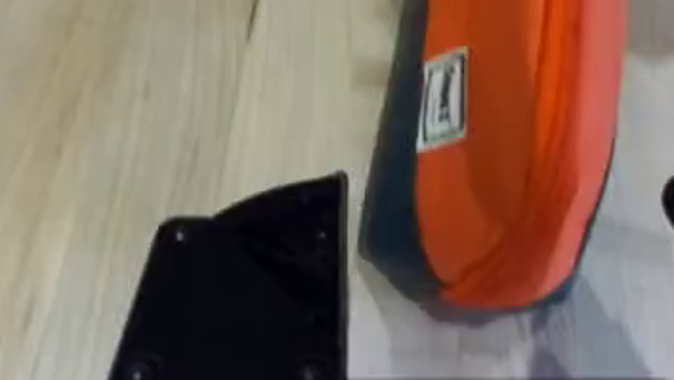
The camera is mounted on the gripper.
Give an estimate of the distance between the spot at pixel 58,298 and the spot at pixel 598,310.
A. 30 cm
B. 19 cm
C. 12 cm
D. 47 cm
B.
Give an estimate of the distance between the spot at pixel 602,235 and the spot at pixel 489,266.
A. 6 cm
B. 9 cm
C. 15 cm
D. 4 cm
B.
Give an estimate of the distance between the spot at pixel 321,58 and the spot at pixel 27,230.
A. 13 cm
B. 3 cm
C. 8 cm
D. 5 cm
A.
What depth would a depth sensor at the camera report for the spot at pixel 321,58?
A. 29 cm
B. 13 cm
A.
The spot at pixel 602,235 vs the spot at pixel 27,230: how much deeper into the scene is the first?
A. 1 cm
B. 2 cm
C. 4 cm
C.
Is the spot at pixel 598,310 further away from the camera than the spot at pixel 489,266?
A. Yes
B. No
A.
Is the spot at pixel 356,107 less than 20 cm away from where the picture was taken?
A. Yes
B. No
B.
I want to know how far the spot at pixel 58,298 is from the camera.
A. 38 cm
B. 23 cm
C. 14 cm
B.
